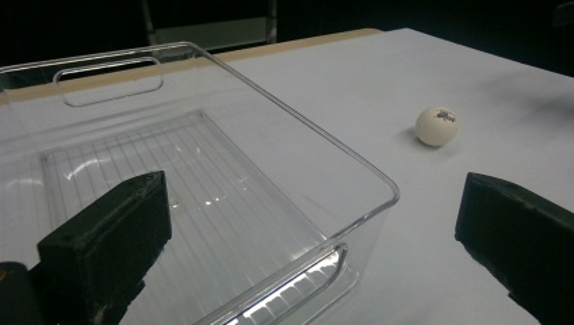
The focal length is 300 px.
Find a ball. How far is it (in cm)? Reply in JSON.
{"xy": [437, 126], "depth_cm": 28.6}
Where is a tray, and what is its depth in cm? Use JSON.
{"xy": [203, 176], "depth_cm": 25.8}
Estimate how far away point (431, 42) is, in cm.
60.0
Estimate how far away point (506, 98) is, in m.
0.422
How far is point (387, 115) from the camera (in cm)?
36.3
